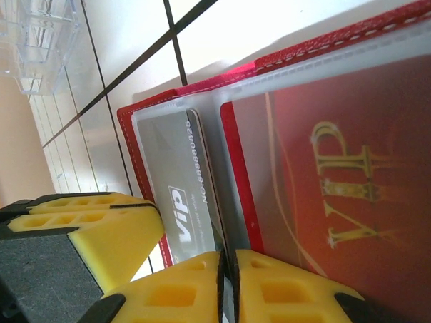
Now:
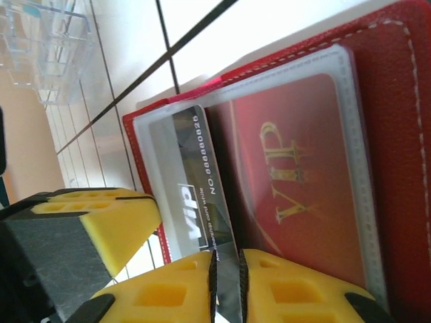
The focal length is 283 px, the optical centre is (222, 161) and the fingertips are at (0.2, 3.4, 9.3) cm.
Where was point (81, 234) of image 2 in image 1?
[71, 255]
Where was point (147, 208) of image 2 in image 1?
[147, 218]
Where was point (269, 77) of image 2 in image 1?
[331, 61]
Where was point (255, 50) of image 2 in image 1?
[299, 30]
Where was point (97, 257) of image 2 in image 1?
[91, 280]
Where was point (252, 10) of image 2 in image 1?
out of view
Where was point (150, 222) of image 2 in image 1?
[151, 235]
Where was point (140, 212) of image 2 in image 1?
[139, 223]
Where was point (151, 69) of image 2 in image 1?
[148, 53]
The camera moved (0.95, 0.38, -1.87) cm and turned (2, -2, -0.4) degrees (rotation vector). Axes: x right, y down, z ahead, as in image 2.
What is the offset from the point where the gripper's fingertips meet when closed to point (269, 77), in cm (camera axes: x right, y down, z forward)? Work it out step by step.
Same point in image 1: (331, 61)
Lens distortion: small
Corrected for the turn = (331, 61) rotated by (-2, 2, 0.4) degrees = (342, 71)
Parallax in x = 342 − 269 = 73 px
Pixels from centre = 342 − 222 = 120 px
Depth = (focal length × move right − pixels from centre × move ahead) / parallax = (283 × 0.95 − 120 × (-1.87)) / 73 = (268.85 − (-224.4)) / 73 = 493.25 / 73 = 6.8 cm
Right of the camera = (x − centre x) × depth / focal length = (269 − 222) × 6.8 / 283 = 1.1 cm
Down from the camera = (y − centre y) × depth / focal length = (77 − 161) × 6.8 / 283 = -2.0 cm
Offset = (right, down, depth) − fingertips = (1.1, -2.0, 6.8) − (0.2, 3.4, 9.3) = (0.9, -5.4, -2.5) cm
Between the fingers? no
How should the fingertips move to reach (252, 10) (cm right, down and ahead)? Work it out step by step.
Same point in image 1: out of view, so can't triangulate
Depth by eye ≈ 8.9 cm
Right of the camera = (x − centre x) × depth / focal length = (252 − 222) × 8.9 / 283 = 0.9 cm
Down from the camera = (y − centre y) × depth / focal length = (10 − 161) × 8.9 / 283 = -4.7 cm
Offset = (right, down, depth) − fingertips = (0.9, -4.7, 8.9) − (0.2, 3.4, 9.3) = (0.7, -8.1, -0.4) cm
Between the fingers? no
